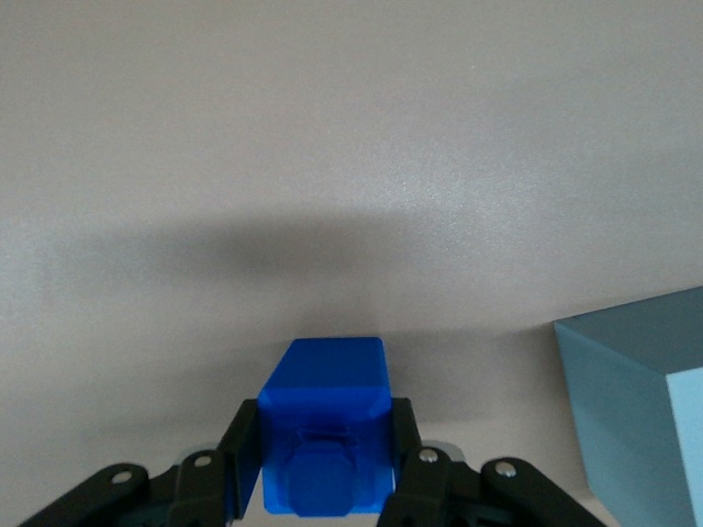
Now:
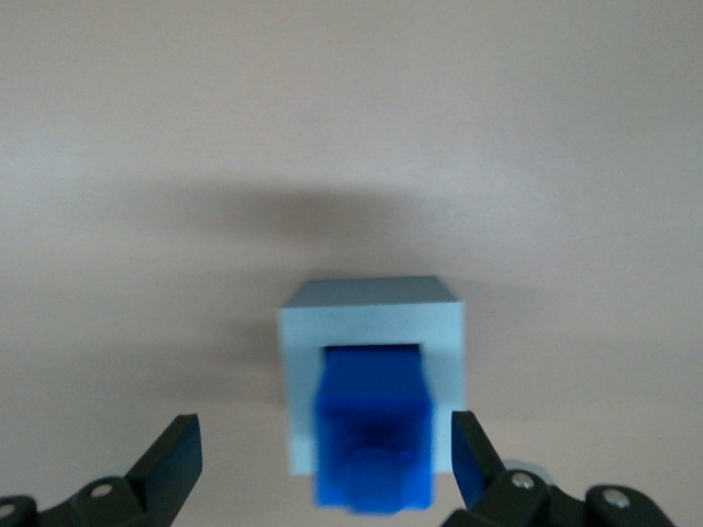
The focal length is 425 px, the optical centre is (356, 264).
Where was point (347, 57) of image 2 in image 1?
[539, 26]
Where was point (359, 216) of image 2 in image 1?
[594, 235]
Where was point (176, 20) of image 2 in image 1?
[297, 23]
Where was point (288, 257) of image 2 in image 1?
[505, 310]
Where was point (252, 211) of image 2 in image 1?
[444, 257]
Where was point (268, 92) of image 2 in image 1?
[439, 93]
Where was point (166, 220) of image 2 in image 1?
[325, 292]
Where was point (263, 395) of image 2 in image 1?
hidden
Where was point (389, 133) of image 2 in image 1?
[614, 115]
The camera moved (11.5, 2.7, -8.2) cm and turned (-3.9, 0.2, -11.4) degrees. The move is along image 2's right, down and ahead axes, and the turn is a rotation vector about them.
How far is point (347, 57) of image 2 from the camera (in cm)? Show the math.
In image 1: (539, 26)
Lens distortion: small
Without the rotation = (539, 26) rotated by (3.9, -0.2, 11.4) degrees = (592, 30)
Parallax in x = 592 - 347 = 245 px
Pixels from centre = 592 - 356 = 236 px
Depth = (focal length × move right - pixels from centre × move ahead) / parallax = (425 × 11.5 - 236 × (-8.2)) / 245 = (4887.5 - (-1935.2)) / 245 = 6822.7 / 245 = 27.8 cm
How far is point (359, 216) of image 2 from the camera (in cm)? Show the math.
In image 1: (594, 235)
Lens distortion: small
Without the rotation = (594, 235) rotated by (3.9, -0.2, 11.4) degrees = (597, 254)
Parallax in x = 597 - 359 = 238 px
Pixels from centre = 597 - 356 = 241 px
Depth = (focal length × move right - pixels from centre × move ahead) / parallax = (425 × 11.5 - 241 × (-8.2)) / 238 = (4887.5 - (-1976.2)) / 238 = 6863.7 / 238 = 28.8 cm
